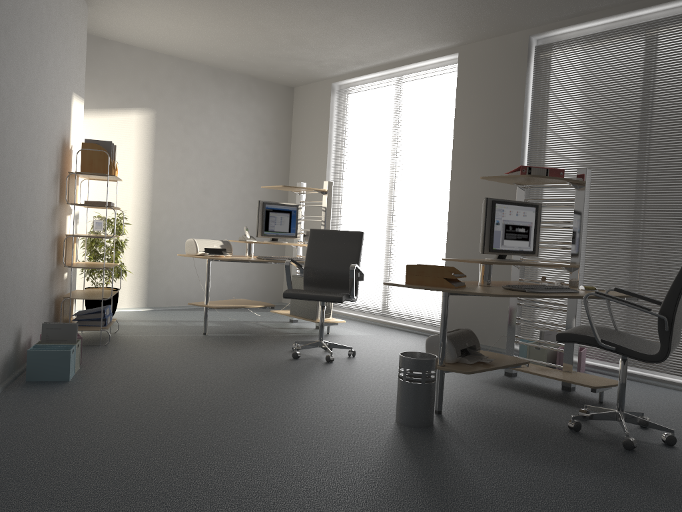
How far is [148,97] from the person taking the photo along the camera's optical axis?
678cm

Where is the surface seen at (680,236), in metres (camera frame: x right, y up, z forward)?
(2.58, 0.15, 4.49)

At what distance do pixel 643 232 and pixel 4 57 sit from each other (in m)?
4.57

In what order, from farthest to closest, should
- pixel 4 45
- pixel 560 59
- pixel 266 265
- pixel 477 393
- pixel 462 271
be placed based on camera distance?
pixel 266 265 → pixel 462 271 → pixel 560 59 → pixel 477 393 → pixel 4 45

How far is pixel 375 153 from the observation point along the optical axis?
7.02 meters

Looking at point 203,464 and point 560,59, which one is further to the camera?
point 560,59

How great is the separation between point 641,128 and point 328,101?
3944 millimetres

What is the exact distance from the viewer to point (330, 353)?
15.2 ft

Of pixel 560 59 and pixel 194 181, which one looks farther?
pixel 194 181

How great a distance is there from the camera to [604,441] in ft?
10.2

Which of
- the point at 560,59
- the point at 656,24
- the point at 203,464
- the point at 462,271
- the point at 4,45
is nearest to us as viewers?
the point at 203,464

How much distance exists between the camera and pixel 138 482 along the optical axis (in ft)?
7.49

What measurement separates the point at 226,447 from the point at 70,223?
10.9 feet

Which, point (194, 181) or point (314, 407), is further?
point (194, 181)

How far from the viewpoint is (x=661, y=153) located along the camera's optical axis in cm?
460

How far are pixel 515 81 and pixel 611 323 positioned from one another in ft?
7.73

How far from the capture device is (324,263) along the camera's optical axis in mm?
5064

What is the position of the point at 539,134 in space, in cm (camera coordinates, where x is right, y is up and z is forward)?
(182, 111, 539)

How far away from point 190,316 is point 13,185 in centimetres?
333

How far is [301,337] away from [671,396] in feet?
10.3

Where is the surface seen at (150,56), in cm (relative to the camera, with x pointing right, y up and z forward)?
(-218, 228, 676)

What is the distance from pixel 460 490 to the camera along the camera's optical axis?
2385 millimetres

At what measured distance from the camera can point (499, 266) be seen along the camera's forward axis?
220 inches
